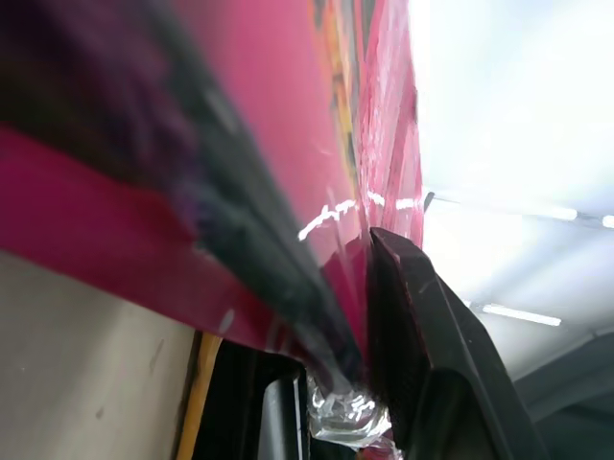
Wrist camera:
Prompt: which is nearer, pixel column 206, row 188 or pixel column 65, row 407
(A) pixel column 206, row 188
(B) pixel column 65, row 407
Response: (A) pixel column 206, row 188

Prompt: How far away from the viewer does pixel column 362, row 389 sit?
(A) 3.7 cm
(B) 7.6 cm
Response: (B) 7.6 cm

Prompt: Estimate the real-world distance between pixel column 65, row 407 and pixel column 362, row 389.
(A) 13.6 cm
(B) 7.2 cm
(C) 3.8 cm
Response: (B) 7.2 cm

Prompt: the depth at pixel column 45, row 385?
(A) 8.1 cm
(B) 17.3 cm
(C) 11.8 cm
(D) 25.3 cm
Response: (A) 8.1 cm

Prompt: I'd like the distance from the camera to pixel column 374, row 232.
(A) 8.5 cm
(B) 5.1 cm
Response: (A) 8.5 cm

